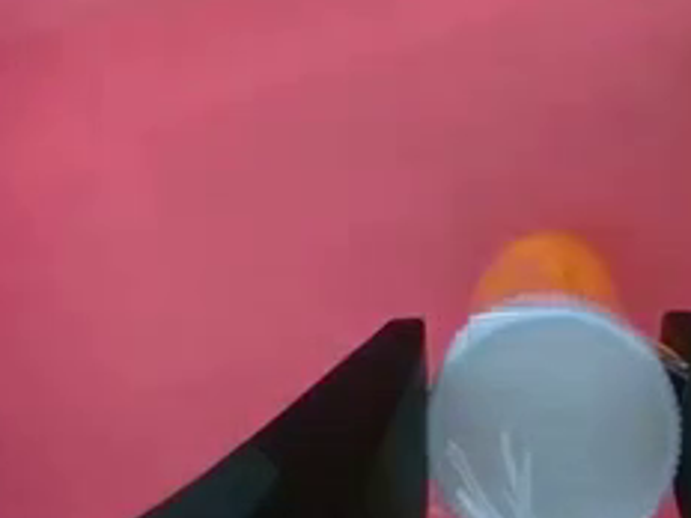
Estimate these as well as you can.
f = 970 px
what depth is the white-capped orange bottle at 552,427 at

9.5 centimeters

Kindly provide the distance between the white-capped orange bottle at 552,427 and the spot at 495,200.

7.9 centimeters

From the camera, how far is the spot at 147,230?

18.9 centimeters

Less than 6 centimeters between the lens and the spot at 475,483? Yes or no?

no

